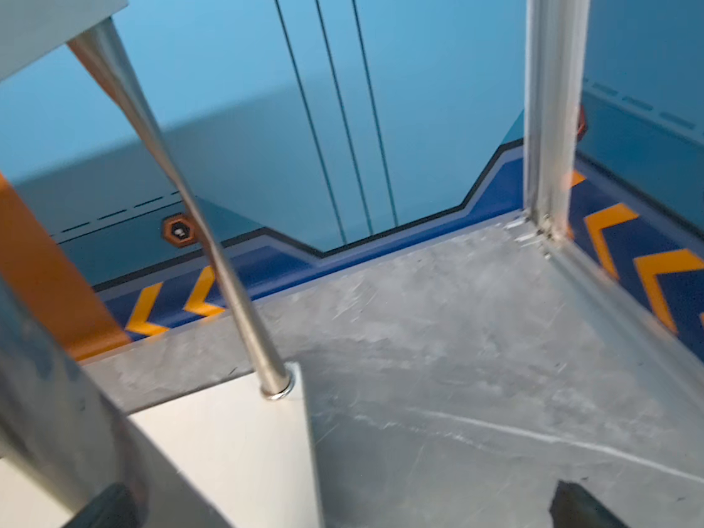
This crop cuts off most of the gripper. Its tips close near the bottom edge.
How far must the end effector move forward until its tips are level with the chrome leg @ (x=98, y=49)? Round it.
6 in

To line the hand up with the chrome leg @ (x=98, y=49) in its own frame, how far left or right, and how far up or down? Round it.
5 in left, then 3 in up

